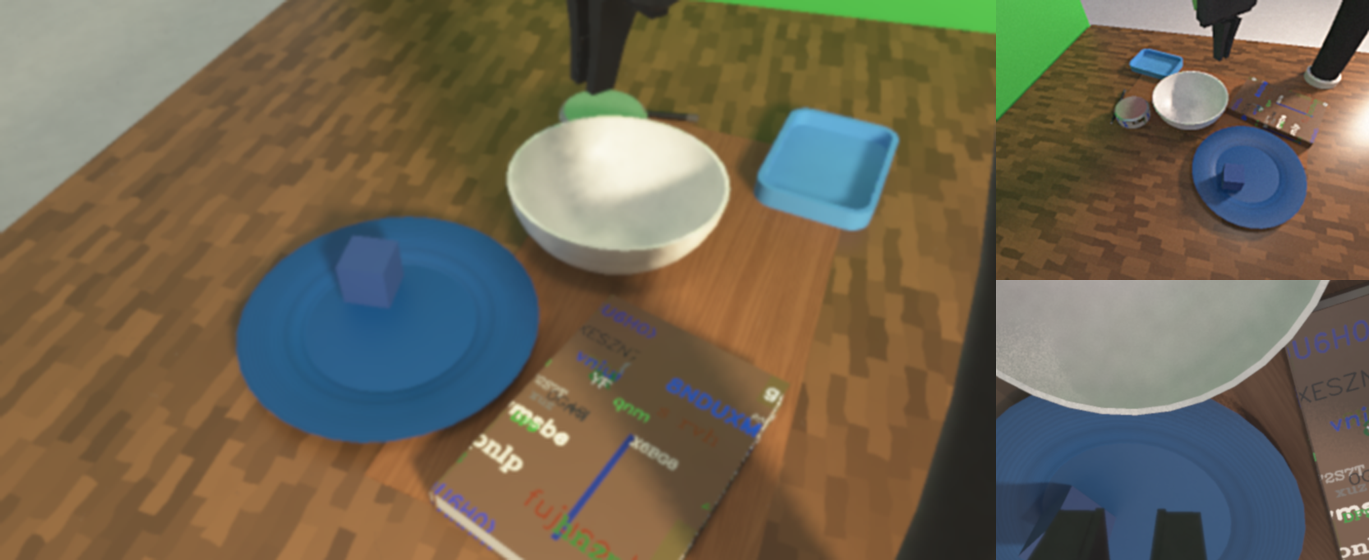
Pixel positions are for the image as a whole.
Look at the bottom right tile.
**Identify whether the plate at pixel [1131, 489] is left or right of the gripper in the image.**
left

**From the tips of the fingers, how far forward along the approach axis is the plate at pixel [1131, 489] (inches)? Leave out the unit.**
7.0

